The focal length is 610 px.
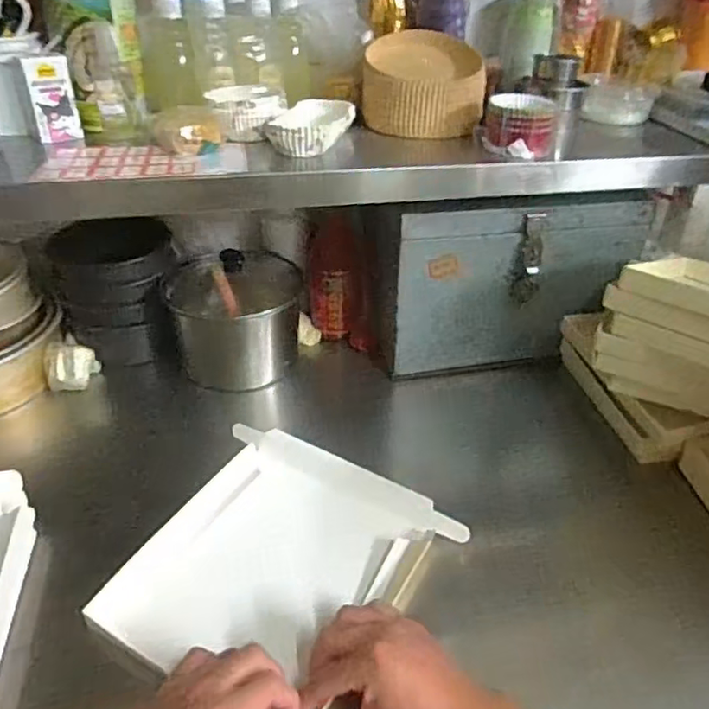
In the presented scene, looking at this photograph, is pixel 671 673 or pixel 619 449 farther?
pixel 619 449

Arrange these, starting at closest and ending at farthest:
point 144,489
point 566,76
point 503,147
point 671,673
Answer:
point 671,673 → point 503,147 → point 566,76 → point 144,489

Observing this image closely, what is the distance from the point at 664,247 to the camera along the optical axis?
1.044m

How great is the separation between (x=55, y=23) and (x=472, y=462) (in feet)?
2.508

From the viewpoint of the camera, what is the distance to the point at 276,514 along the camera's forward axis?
637 millimetres

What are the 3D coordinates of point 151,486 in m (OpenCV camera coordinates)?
(-0.286, 0.186, 0.872)

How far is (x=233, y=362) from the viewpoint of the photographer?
0.849m

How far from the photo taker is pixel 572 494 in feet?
2.681

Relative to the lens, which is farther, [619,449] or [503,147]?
[619,449]

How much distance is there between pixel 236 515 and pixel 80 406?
1.115 ft

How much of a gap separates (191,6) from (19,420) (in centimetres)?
55.0

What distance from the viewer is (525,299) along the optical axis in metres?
0.811

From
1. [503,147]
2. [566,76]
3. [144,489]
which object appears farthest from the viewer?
[144,489]

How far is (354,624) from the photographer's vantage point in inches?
19.71

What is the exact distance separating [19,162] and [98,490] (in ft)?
1.423

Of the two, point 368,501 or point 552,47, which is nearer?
point 368,501

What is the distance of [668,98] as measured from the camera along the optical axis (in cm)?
80.0

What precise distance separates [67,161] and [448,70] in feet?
1.496

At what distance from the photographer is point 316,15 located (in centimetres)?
75.7

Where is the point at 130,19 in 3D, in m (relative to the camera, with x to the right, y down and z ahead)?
(-0.257, -0.386, 0.694)

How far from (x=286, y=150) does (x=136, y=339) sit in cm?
37.9

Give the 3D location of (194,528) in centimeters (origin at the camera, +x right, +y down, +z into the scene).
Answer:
(-15.8, 17.2, 61.0)

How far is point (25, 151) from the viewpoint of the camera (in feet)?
2.271
